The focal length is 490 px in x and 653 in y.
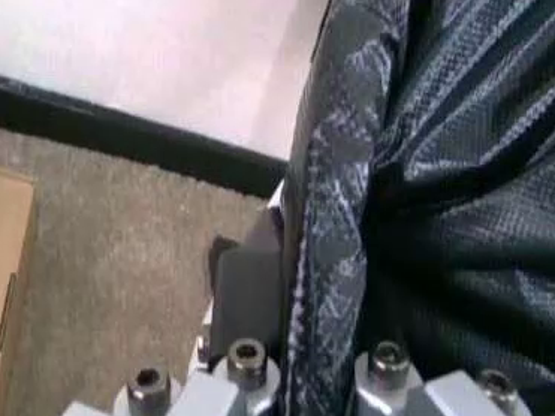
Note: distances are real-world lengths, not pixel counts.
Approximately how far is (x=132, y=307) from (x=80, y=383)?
73mm

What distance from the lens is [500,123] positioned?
0.128 m

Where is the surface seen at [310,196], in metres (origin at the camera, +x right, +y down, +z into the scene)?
(0.006, -0.002, 0.097)

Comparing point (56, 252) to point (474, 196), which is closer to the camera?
point (474, 196)

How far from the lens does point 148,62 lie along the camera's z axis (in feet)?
1.467

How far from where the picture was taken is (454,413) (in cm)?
7.4

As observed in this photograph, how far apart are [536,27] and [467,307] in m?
0.056

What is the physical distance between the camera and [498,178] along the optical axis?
0.131 m

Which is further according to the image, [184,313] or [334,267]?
[184,313]

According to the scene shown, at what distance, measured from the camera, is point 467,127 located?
12.6 centimetres

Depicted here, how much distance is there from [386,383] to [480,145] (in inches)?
2.40

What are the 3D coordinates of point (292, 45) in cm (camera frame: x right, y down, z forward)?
(1.3, -11.0, 44.9)

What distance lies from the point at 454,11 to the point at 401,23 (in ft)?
0.058

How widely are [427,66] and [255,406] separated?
7.3 centimetres

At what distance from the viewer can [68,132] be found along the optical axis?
488 mm

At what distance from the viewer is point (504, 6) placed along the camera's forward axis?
0.122 meters

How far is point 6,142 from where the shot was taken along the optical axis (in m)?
0.472

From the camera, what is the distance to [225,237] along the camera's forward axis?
53.5cm

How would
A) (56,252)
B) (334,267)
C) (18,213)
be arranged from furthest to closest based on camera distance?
(56,252) → (18,213) → (334,267)

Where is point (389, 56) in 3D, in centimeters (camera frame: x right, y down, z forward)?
(2.4, -2.4, 10.7)

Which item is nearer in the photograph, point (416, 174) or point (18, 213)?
point (416, 174)

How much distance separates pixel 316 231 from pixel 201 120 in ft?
1.384

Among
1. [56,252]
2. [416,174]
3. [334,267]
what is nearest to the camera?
[334,267]
